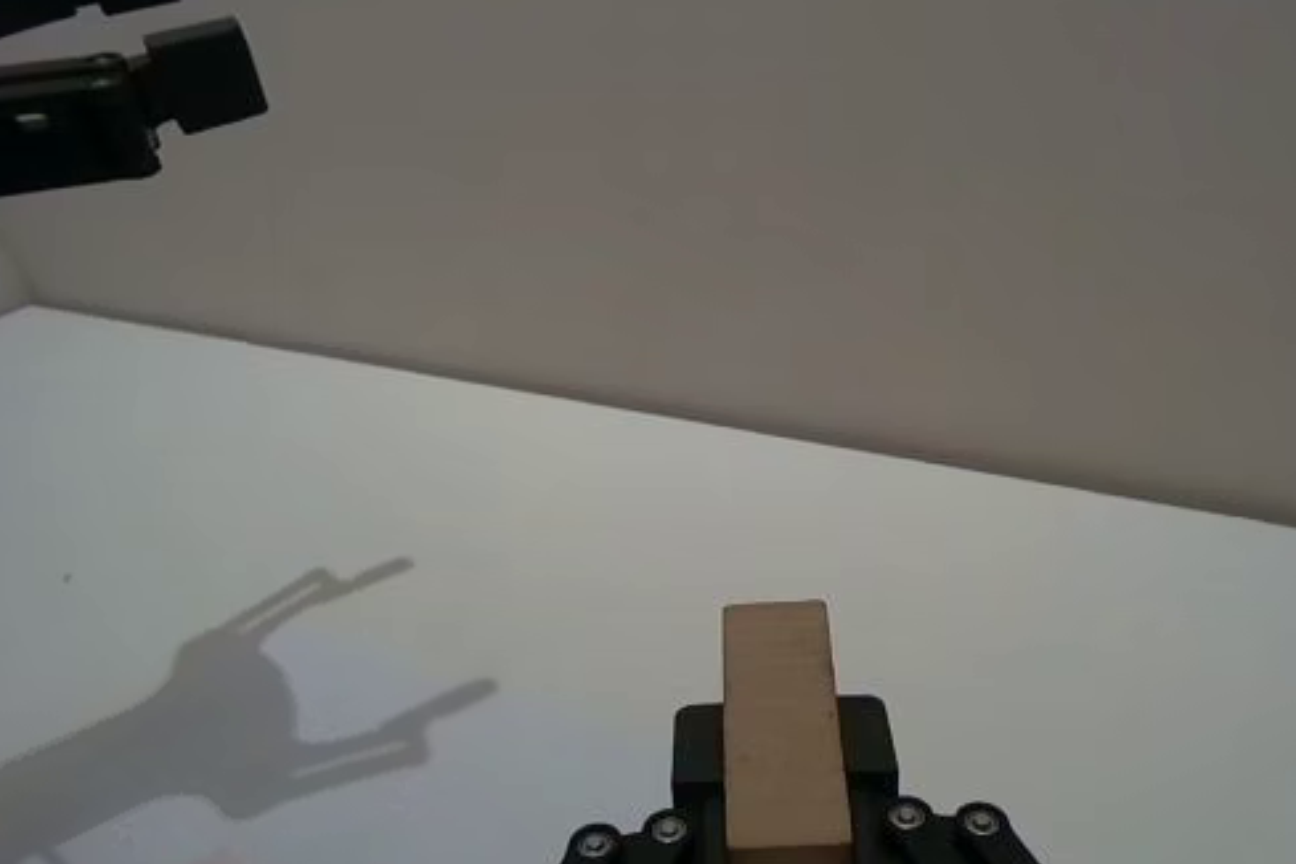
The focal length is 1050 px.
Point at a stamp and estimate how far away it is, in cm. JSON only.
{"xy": [785, 730], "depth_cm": 15.5}
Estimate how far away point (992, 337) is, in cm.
41.8
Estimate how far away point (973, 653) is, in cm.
34.4
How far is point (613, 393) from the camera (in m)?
0.52
